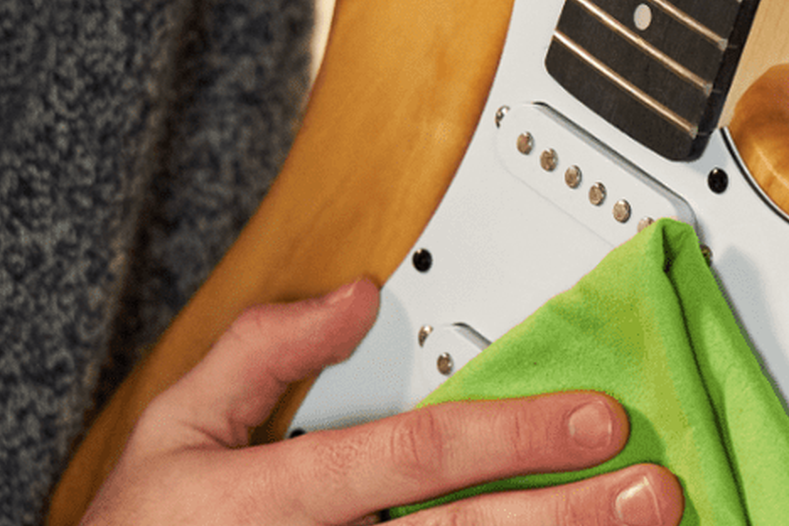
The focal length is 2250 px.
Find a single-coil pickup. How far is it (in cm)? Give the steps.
Location: (582, 174)
Endpoints: (494, 120), (693, 223)
Size in pixels = sqrt((693 - 494)^2 + (223 - 120)^2) = 224 px
Actual size ≈ 5.4 cm
Depth = focal length * actual size / size in pixels = 2250 * 5.4 / 224 = 54.2 cm
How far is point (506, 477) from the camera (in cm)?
53.3
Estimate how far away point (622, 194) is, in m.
0.529
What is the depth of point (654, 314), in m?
0.499
